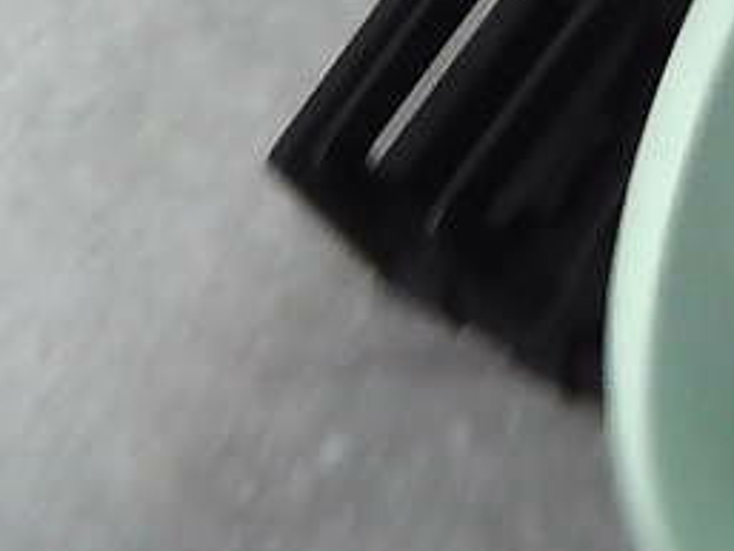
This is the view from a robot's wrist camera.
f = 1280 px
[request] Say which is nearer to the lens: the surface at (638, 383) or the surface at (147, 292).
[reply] surface at (638, 383)
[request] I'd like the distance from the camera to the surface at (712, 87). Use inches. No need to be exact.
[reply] 8
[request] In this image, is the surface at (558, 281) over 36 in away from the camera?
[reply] No
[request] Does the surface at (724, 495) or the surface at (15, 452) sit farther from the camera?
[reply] surface at (15, 452)
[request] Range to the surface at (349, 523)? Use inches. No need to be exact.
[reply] 16
